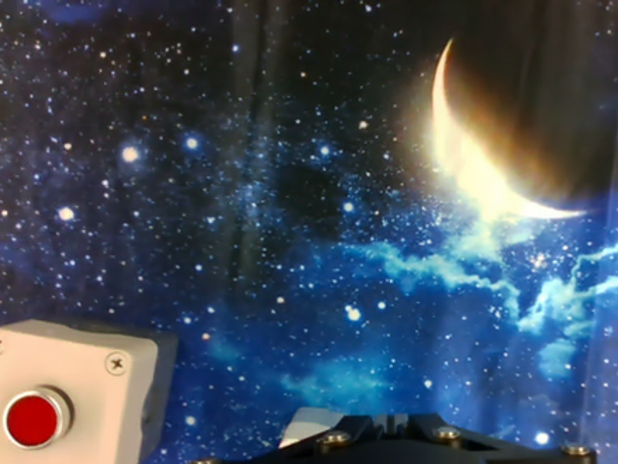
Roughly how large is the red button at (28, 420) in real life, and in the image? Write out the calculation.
True span ≈ 3.1 cm
Edge pixels: (4, 427), (70, 410)
Span in the image = √((70 − 4)² + (427 − 410)²) = 68 px
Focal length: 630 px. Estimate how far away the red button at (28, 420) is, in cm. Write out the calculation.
Depth = focal length × true span ÷ span in the image = 630 × 3.1 ÷ 68 = 28.7 cm
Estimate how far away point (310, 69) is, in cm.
40.2
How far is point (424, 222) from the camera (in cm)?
40.6
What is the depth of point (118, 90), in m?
0.40
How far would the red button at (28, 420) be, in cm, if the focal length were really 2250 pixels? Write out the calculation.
Depth = focal length × true span ÷ span in the image = 2250 × 3.1 ÷ 68 = 102.6 cm
